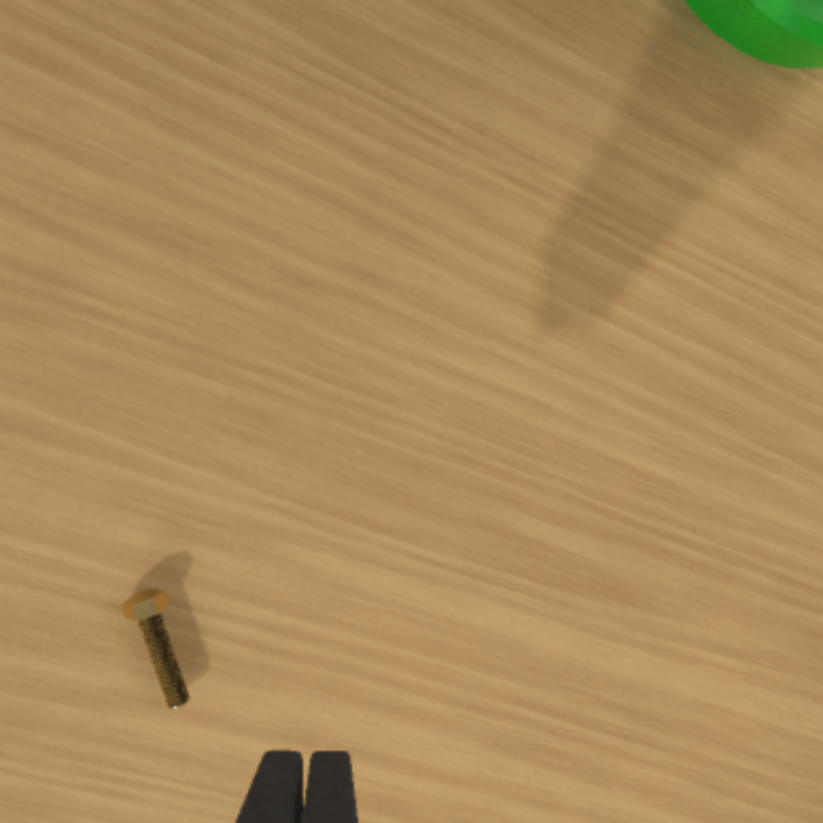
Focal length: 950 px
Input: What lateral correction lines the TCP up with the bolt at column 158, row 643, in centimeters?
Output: left: 3.5
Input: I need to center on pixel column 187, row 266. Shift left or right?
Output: left
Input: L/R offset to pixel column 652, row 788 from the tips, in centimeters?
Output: right: 7.8
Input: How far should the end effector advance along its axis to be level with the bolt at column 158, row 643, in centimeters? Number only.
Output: 5.8
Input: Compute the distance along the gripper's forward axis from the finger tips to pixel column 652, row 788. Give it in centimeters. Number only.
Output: 9.6
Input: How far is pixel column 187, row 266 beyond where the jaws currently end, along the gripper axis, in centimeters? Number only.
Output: 6.9
